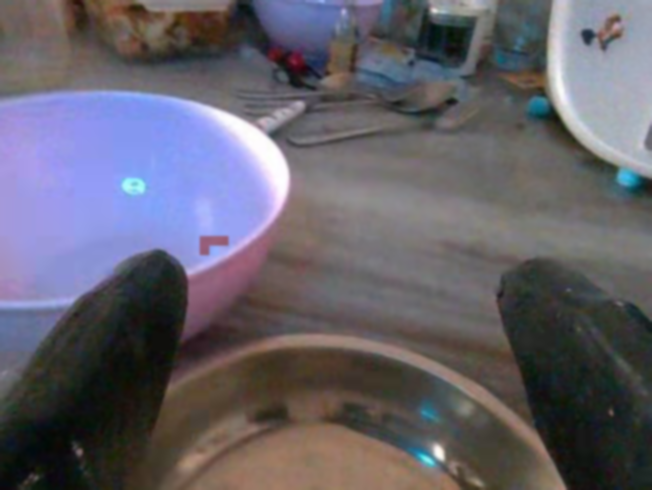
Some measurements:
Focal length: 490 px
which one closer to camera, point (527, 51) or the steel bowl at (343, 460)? steel bowl at (343, 460)
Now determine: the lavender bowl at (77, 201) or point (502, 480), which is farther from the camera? lavender bowl at (77, 201)
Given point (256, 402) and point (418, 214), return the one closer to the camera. point (256, 402)
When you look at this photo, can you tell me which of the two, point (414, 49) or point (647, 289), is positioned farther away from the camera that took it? point (414, 49)
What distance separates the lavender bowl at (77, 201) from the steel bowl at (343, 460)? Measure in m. 0.160
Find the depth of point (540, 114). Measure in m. 0.448
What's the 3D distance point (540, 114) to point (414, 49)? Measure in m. 0.167
